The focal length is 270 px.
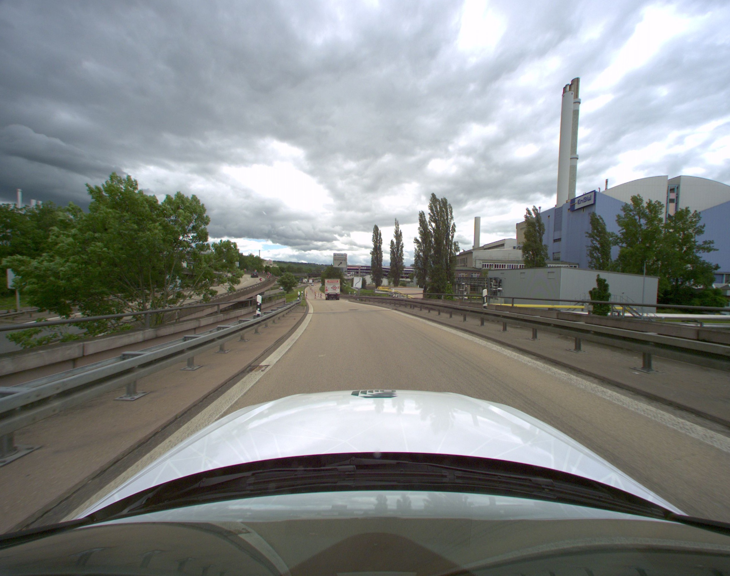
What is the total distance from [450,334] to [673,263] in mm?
76441

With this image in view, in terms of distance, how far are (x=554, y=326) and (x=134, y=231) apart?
12.6 m

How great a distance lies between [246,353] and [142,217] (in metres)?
7.44

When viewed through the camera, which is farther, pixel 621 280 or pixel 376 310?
pixel 621 280

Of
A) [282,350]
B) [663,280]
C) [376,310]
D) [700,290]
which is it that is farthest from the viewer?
[700,290]

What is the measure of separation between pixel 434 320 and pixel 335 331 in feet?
15.0

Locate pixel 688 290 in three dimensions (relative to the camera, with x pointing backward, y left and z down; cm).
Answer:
(-6194, -7219, 89)

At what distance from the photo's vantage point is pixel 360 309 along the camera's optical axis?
1945 centimetres

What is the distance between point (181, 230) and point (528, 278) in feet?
209

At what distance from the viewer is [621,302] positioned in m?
5.83

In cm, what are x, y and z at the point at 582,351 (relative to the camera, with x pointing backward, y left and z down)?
(-561, -437, 132)

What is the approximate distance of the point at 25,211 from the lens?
5668 cm

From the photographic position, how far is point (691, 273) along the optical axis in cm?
6170

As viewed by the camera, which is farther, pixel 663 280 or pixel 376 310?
pixel 663 280

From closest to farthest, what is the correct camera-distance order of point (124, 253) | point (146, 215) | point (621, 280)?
point (124, 253) → point (146, 215) → point (621, 280)

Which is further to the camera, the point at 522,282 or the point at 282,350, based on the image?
the point at 522,282

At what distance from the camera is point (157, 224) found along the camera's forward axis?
10.4 m

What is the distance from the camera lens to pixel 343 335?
8878 mm

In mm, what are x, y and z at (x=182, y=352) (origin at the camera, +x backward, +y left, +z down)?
(-4311, 2959, 1032)

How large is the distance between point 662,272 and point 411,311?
68726 mm

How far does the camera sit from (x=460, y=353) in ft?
19.7

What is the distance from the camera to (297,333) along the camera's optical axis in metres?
9.49

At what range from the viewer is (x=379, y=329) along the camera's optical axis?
32.5 feet
